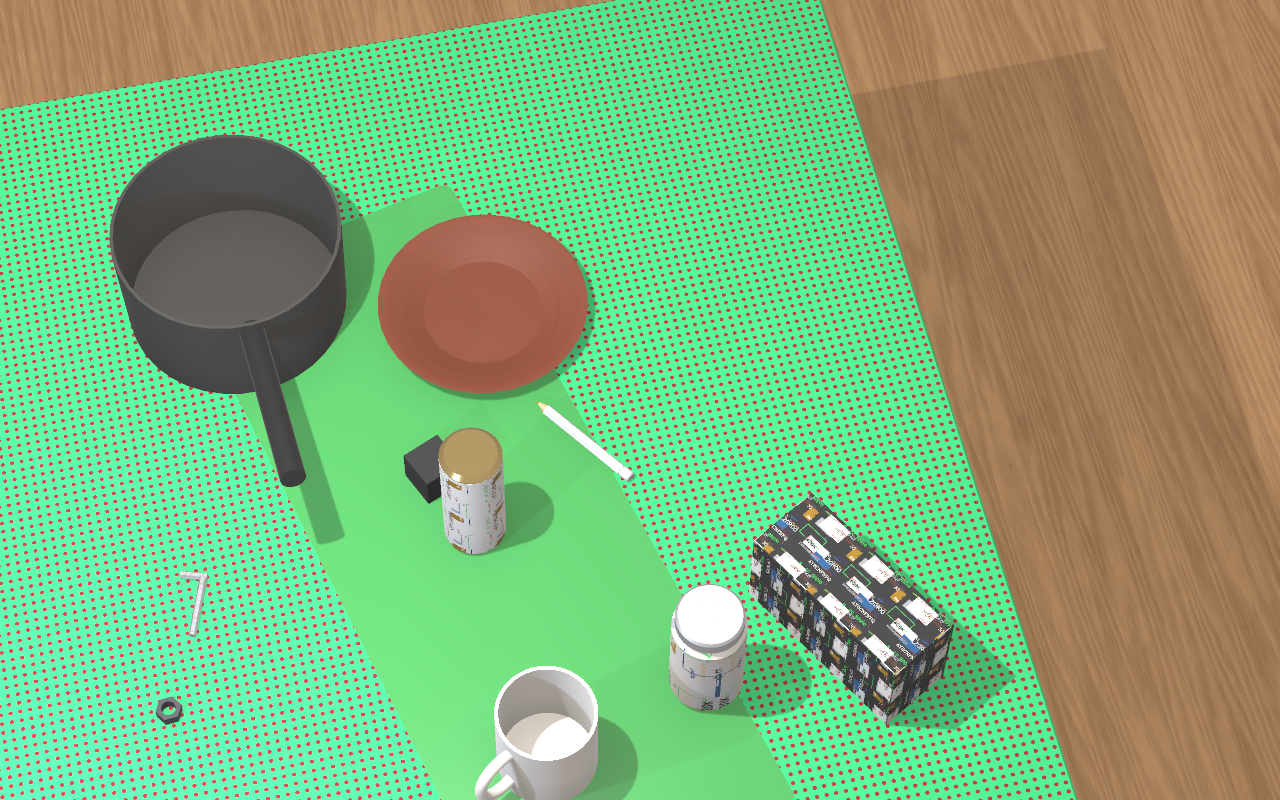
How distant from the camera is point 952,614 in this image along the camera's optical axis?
277.6 cm

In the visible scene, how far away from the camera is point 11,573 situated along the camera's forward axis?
9.131 feet

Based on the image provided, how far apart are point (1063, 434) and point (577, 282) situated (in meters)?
1.11

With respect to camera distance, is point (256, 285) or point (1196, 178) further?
point (1196, 178)

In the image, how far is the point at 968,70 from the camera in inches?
162.39

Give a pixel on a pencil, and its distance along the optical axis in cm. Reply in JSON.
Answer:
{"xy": [586, 442], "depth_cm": 284.4}

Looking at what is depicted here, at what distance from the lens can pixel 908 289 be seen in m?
2.94

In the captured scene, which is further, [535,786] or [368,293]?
[368,293]

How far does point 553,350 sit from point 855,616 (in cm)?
40.0

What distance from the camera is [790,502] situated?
9.277ft

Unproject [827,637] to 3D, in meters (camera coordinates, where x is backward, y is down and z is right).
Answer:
(-2.704, 0.196, 0.155)

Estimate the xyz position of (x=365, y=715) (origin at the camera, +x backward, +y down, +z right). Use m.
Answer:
(-2.721, 0.262, -0.228)

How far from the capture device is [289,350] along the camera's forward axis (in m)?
2.84

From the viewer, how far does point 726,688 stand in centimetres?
269.3

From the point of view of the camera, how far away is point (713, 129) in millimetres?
3023

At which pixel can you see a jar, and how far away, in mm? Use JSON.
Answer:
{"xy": [708, 647], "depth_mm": 2623}

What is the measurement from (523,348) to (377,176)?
230 mm

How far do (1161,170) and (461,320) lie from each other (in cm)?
141.3

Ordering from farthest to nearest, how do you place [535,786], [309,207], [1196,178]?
[1196,178]
[309,207]
[535,786]
